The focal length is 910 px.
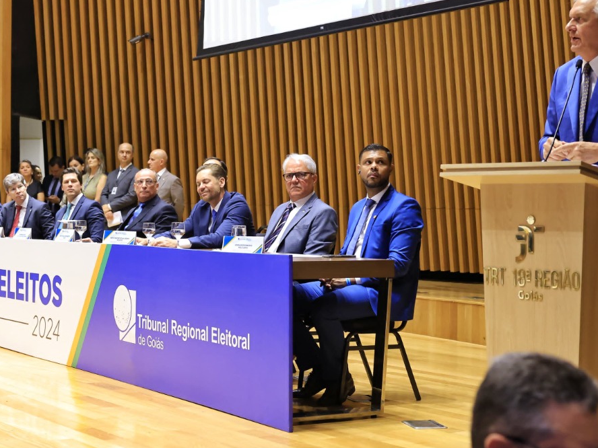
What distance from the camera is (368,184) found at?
385cm

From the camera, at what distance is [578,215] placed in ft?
7.42

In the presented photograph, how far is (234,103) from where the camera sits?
27.9 ft

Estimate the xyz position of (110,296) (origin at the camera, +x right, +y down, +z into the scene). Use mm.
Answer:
(-868, 334, 4162)

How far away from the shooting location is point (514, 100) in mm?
6778

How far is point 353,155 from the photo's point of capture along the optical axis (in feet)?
25.4

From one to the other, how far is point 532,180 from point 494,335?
1.44 ft

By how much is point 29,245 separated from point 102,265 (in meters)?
0.82

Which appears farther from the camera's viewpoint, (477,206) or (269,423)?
(477,206)

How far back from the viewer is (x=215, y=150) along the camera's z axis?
8727mm

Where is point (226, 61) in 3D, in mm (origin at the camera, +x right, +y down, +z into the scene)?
(-689, -1550, 8562)

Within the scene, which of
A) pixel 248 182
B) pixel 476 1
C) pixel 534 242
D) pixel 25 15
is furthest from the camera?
pixel 25 15

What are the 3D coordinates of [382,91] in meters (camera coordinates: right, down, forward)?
(0.69, -1.09, 7.47)

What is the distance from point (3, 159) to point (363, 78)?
4.24m

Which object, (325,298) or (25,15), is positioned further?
(25,15)

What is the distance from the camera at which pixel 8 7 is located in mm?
9607

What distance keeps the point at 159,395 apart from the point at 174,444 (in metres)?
0.89

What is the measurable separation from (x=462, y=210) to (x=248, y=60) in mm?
2555

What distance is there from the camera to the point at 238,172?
8599 mm

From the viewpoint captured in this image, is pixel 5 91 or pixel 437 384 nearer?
pixel 437 384

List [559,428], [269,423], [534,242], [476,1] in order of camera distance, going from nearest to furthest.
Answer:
1. [559,428]
2. [534,242]
3. [269,423]
4. [476,1]

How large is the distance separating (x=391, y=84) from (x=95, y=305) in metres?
3.88

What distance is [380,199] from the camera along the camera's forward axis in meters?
3.85
